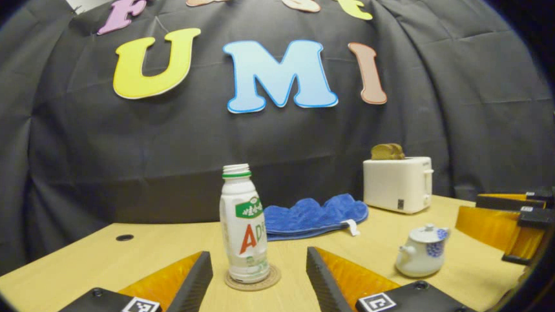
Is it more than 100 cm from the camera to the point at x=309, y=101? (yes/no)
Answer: No.
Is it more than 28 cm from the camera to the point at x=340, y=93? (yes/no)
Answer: Yes.
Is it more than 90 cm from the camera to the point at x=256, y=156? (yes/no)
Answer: No.
